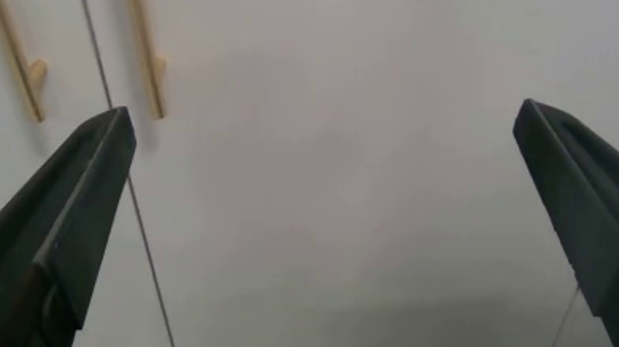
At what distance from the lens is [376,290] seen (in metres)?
0.451

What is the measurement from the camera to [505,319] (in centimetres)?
48.9

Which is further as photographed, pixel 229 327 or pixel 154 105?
pixel 229 327

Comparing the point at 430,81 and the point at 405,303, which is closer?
the point at 430,81

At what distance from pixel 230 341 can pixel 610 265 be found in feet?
1.431

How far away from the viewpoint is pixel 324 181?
0.370 metres

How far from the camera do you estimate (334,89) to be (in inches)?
12.76

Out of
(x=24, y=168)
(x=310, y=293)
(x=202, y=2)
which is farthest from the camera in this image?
(x=310, y=293)

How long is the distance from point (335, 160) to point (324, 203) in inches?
1.59

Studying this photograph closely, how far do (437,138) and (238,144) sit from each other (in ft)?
0.444

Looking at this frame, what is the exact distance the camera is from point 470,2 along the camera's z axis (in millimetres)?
294

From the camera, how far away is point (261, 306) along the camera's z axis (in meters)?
0.456

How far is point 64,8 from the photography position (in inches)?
10.96

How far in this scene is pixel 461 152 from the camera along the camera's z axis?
14.29 inches

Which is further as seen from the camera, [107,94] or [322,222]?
[322,222]

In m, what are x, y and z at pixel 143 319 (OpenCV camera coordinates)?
(-0.149, 0.130, 0.458)

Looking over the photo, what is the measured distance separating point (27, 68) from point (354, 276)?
29.1cm

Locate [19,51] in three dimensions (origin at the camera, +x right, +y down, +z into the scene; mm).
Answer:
(-170, -71, 287)

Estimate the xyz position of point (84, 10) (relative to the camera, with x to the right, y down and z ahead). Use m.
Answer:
(-0.128, -0.093, 0.280)

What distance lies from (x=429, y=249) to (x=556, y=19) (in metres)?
0.200

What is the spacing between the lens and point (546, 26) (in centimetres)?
30.7

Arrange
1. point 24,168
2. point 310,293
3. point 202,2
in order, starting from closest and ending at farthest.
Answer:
1. point 202,2
2. point 24,168
3. point 310,293

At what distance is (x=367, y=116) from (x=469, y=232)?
0.467ft
